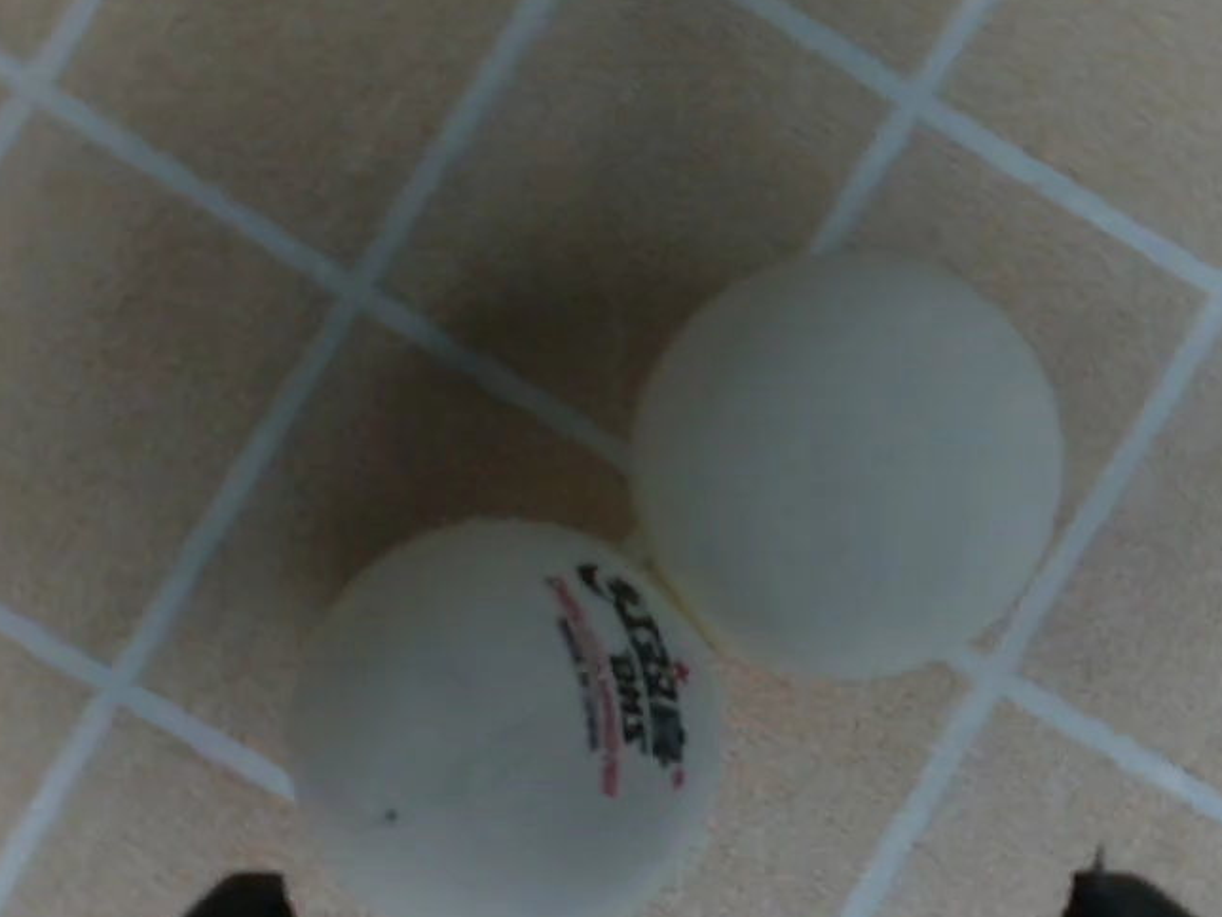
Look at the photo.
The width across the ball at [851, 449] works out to 0.04 metres.
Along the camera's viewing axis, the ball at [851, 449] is 0.15 metres out.
